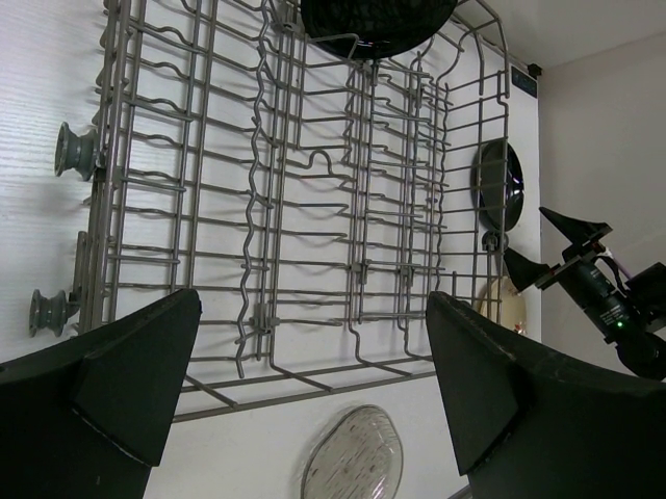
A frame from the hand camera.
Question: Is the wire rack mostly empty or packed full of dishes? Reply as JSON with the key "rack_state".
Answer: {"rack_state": "mostly empty"}

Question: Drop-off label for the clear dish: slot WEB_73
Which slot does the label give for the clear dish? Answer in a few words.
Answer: Slot WEB_73

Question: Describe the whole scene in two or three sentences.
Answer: A grey wire dish rack with small wheels on one side lies on a white surface, seen between two dark gripper fingers. A clear textured dish sits near the rack, and there are dark, shiny dishes around it. Another black robotic arm or gripper is visible at the right, in front of a plain pale wall.

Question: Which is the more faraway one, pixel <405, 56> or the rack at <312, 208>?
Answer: pixel <405, 56>

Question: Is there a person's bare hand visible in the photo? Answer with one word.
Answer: No

